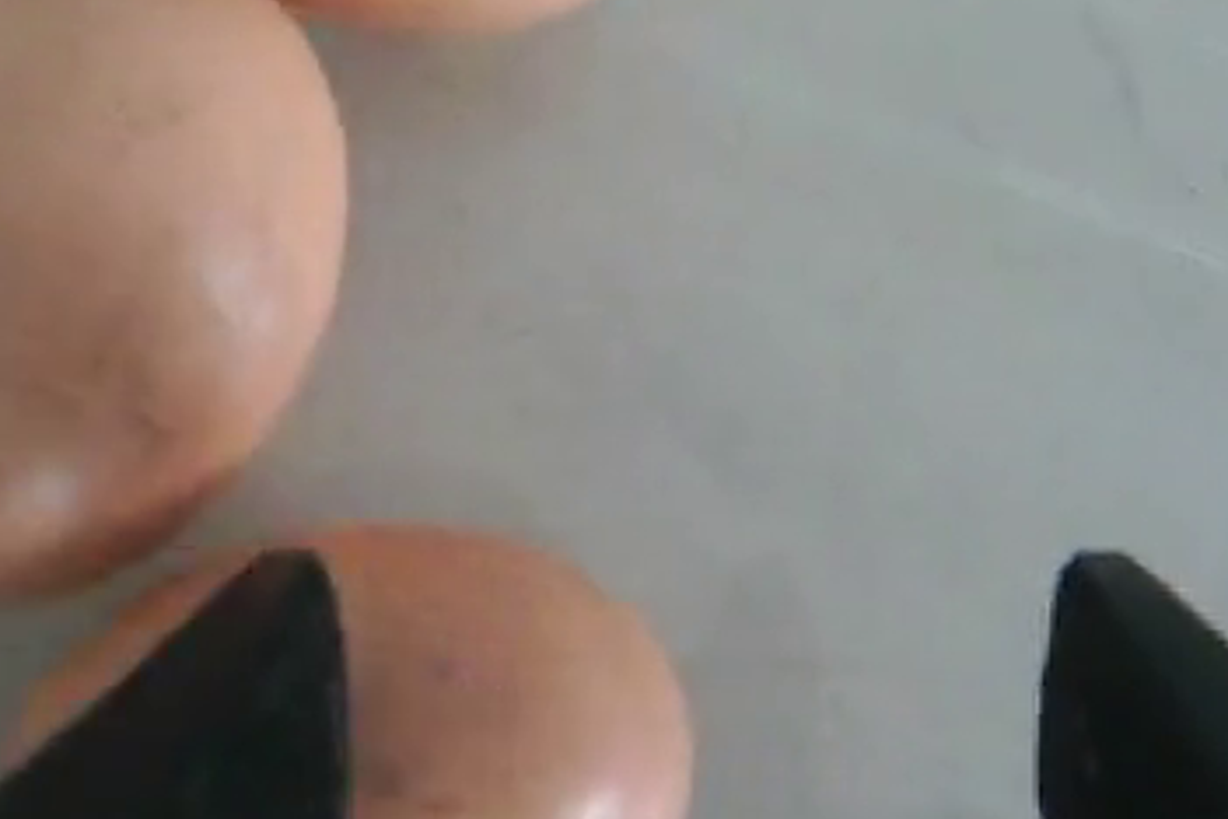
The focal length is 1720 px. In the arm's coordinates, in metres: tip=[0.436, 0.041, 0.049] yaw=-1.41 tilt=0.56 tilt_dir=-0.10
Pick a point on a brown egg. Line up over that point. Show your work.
Brown egg: pixel (64, 260)
Where the gripper would land: (657, 667)
Offset right in the image ≈ -0.046 m
Offset up in the image ≈ 0.030 m
Image right, in the arm's axes = (cos(yaw), sin(yaw)) = (cos(-1.41), sin(-1.41)) = (0.160, -0.987)
Image up, in the arm's axes = (-sin(yaw), cos(yaw)) = (0.987, 0.160)
Move = offset right × image right + offset up × image up = -0.046 × (0.160, -0.987) + 0.030 × (0.987, 0.160) = (0.022, 0.050) m
New position = tip + move = (0.436, 0.041) + (0.022, 0.050) = (0.458, 0.091) m
Distance to move = √(0.022² + 0.050²) = 0.055 m
Lined up before moving (within 0.02 m)? 0.055 ≥ 0.02, so no
